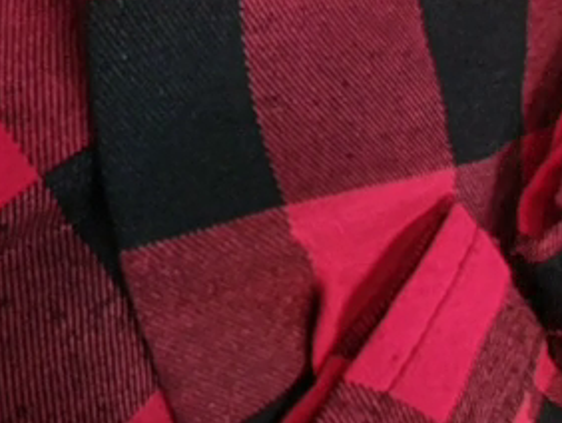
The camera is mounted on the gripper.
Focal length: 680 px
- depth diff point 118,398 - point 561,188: -4.2 centimetres
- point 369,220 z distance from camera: 11.4 centimetres
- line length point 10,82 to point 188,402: 5.5 centimetres
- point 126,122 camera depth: 9.3 centimetres
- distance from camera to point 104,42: 8.9 centimetres
